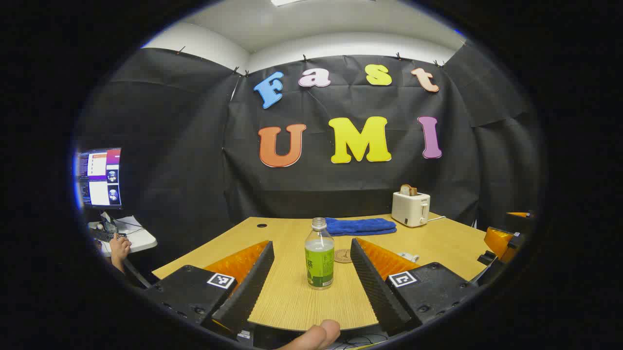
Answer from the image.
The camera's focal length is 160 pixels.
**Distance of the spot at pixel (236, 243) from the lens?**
~48.1 centimetres

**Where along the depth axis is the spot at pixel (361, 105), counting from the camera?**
~80.8 centimetres

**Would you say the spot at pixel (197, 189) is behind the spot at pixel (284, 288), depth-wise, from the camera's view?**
yes

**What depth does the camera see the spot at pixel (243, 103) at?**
~94.1 centimetres

